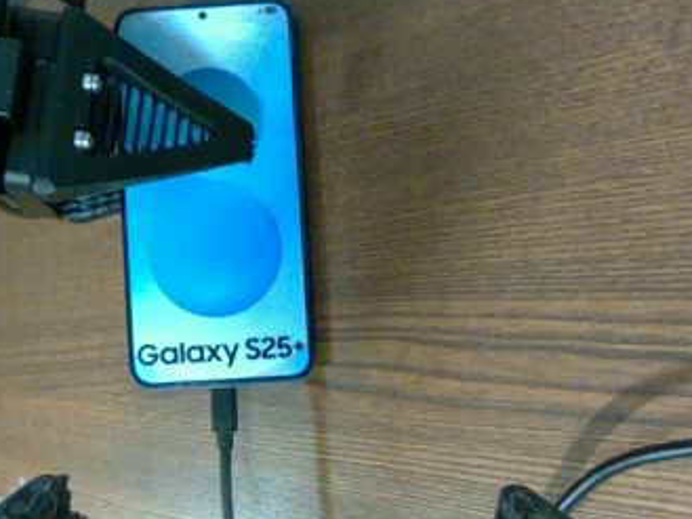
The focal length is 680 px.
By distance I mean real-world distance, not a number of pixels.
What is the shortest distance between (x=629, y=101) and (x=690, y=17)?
0.089ft

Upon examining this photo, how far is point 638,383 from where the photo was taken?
211 mm

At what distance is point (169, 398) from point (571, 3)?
0.251 meters

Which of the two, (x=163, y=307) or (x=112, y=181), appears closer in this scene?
(x=112, y=181)

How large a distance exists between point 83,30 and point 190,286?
10.7 cm

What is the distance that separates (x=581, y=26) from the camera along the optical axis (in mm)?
222

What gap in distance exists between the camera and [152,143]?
0.250 m

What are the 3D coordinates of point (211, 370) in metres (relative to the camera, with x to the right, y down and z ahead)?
(-0.056, 0.046, 0.279)

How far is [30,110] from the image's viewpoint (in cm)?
22.2

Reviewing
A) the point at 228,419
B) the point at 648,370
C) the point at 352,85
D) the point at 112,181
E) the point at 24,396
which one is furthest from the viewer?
the point at 24,396

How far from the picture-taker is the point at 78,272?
1.289 ft

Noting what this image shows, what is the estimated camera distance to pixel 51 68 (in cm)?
22.3

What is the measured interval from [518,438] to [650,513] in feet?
0.143

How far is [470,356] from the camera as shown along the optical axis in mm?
243

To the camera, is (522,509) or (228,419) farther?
(228,419)

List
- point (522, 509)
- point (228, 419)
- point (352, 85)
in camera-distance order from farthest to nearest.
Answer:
point (228, 419) → point (352, 85) → point (522, 509)

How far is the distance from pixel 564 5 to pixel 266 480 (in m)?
0.222

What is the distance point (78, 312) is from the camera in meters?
0.392

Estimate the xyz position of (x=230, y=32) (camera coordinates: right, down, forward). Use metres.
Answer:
(-0.049, -0.096, 0.286)

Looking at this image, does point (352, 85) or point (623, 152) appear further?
point (352, 85)

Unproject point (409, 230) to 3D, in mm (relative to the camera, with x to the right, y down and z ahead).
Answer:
(23, -11, 259)

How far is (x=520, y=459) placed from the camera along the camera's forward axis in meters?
0.232
